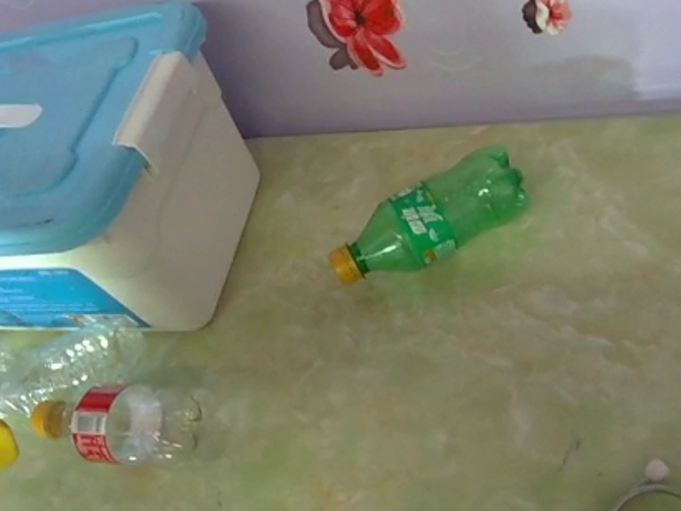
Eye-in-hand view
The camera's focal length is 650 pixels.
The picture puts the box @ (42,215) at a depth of 428 mm.
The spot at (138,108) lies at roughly 465 mm from the camera.
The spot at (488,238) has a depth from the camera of 518 mm.
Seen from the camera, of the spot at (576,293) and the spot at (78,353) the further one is the spot at (78,353).
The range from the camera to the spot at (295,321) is 539 mm.
